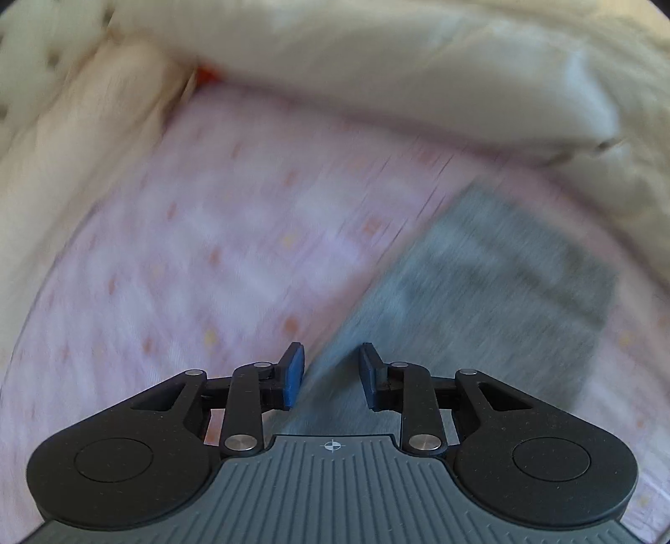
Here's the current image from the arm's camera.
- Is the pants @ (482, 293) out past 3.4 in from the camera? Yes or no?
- Yes
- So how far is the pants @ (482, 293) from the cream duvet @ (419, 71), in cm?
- 17.5 cm
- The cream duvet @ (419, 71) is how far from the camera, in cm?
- 19.5 cm
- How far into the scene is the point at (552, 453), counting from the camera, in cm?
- 4.5 cm
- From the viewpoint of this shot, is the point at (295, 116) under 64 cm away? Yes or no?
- Yes
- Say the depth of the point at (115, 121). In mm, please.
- 273 mm
